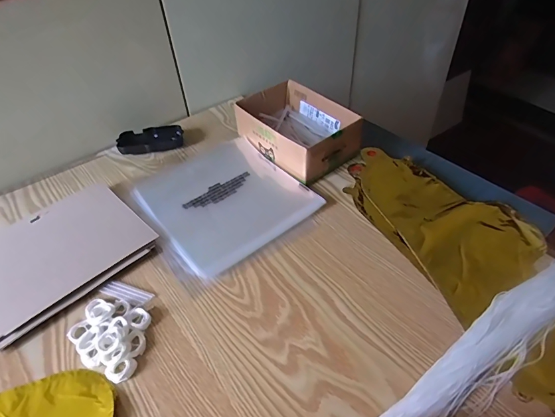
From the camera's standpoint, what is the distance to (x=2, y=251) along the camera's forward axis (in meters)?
0.49

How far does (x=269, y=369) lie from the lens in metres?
0.38

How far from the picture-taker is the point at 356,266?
18.40 inches

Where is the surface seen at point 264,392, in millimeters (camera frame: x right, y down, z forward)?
(-13, 180, 365)

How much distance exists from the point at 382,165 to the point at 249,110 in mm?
239

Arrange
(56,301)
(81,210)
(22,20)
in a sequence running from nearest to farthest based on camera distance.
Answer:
(56,301) < (81,210) < (22,20)

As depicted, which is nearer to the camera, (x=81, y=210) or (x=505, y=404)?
(x=505, y=404)

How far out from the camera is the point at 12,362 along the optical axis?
0.40 meters

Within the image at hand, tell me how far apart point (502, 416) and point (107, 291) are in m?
0.44

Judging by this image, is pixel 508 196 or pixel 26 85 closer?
pixel 508 196

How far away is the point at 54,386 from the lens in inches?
14.75

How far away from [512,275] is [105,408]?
1.559 ft

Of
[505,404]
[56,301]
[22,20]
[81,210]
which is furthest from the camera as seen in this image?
[22,20]

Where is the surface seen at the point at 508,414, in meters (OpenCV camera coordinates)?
(0.215, 0.191, 0.344)

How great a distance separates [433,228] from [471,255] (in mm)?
57

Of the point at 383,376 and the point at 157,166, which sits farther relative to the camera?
the point at 157,166

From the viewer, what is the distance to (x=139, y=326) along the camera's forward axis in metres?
0.41

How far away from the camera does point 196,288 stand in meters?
0.45

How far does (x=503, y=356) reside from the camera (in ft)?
1.24

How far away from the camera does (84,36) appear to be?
2.085 feet

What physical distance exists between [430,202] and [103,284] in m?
0.46

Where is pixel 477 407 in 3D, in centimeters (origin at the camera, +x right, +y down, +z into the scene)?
(18.8, 18.7, 34.9)

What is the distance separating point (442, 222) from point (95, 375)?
17.98 inches
